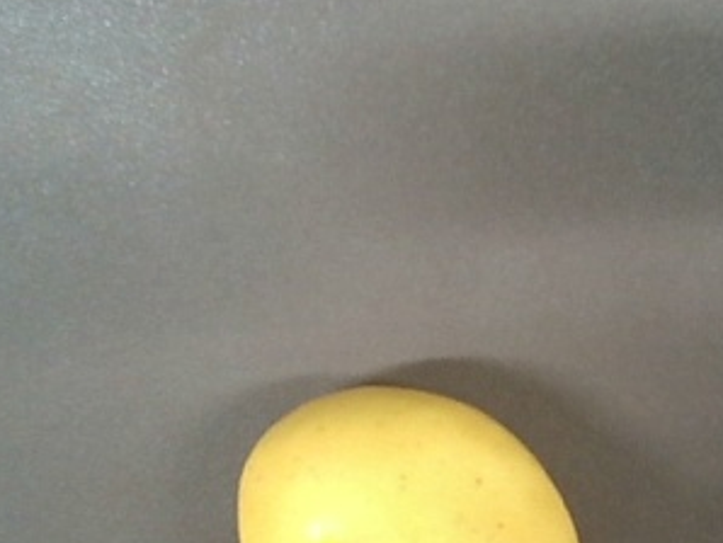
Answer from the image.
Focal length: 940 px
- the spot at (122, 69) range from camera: 6.4 inches
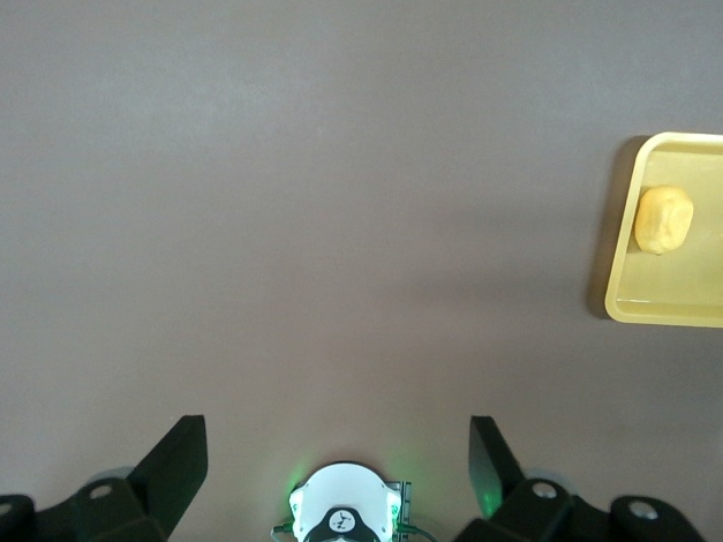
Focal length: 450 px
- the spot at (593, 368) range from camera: 26.4 inches
